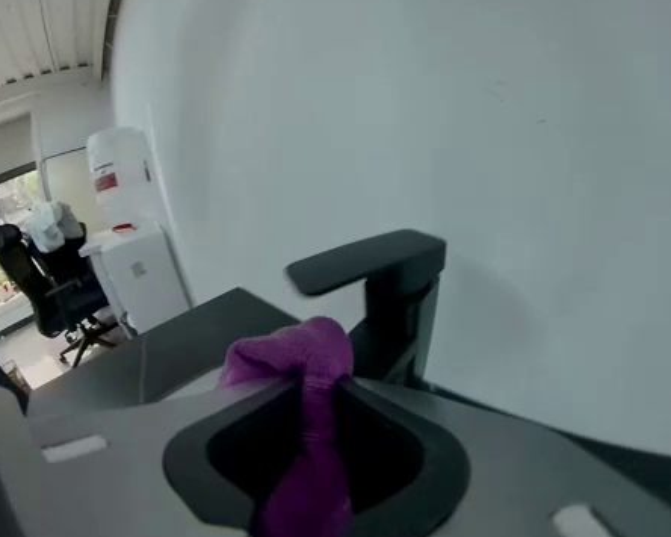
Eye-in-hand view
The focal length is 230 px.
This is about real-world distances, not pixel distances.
<question>Let me check the distance from the spot at pixel <180, 164> to the spot at pixel <225, 148>.</question>
<answer>30.1 centimeters.</answer>
<question>Which one is farther, camera-wise: the spot at pixel <177, 369> or the spot at pixel <225, 148>?</question>
<answer>The spot at pixel <225, 148>.</answer>
<question>how far between the spot at pixel <177, 369> and the spot at pixel <358, 298></question>
<answer>27.8 centimeters.</answer>
<question>Camera distance of the spot at pixel <378, 139>?</question>
<answer>17.8 centimeters.</answer>
<question>Am I right that the spot at pixel <416, 180> is closer to the camera than the spot at pixel <212, 141>, or not?</question>
<answer>Yes.</answer>
